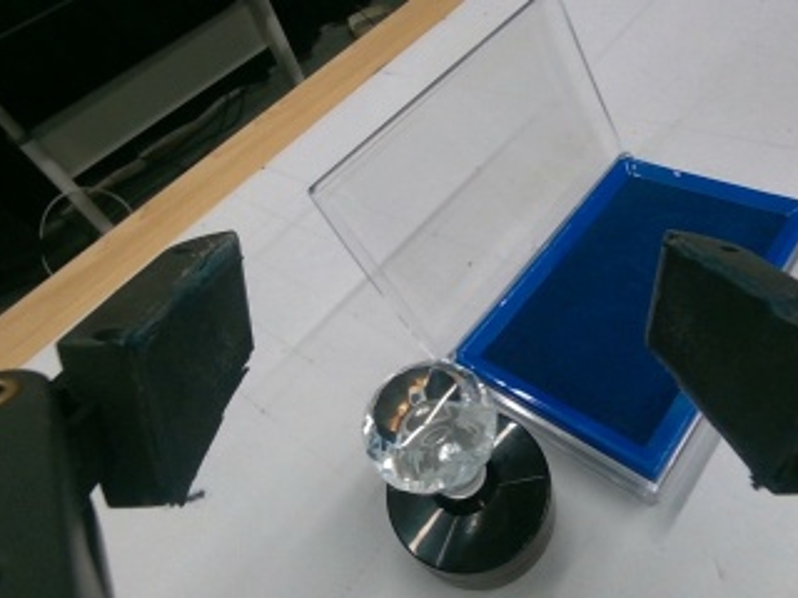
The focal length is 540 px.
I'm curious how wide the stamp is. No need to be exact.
51 mm
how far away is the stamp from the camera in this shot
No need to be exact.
130 mm
